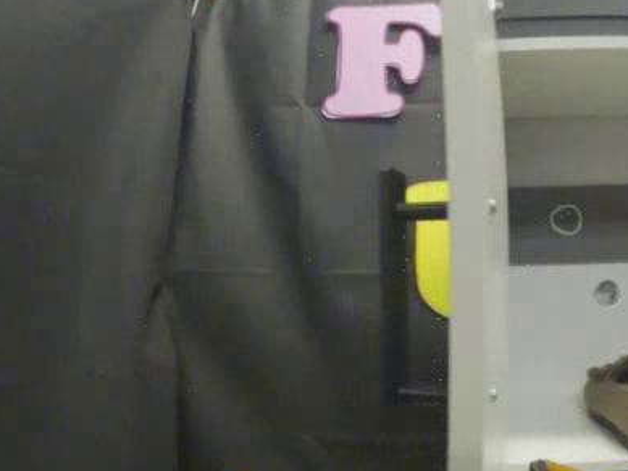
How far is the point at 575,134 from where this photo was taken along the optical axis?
66.1 cm

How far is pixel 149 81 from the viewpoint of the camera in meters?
1.104

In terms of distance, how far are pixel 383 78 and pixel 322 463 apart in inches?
38.70

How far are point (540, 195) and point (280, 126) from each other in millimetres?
647

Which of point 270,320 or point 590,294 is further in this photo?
point 270,320

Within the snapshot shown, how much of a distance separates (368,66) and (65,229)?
763 mm

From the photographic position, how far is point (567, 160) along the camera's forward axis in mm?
664

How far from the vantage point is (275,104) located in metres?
1.148

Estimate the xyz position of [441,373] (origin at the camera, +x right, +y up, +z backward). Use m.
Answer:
(0.252, -0.320, -0.989)

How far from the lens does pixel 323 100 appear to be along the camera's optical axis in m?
1.127

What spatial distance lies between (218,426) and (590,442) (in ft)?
2.722

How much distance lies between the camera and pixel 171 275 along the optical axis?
1.131 m

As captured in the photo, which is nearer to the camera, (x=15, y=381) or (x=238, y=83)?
(x=15, y=381)

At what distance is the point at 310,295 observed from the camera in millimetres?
1066

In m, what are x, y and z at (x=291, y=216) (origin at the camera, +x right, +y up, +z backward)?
(-0.049, 0.044, -1.099)

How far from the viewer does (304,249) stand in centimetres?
108.4

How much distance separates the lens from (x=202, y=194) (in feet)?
3.735

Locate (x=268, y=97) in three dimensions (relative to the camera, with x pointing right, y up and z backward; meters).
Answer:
(-0.110, 0.360, -1.153)

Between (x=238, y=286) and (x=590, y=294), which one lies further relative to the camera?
(x=238, y=286)

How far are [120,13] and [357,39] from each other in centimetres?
56.4

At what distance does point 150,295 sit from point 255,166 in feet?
1.290
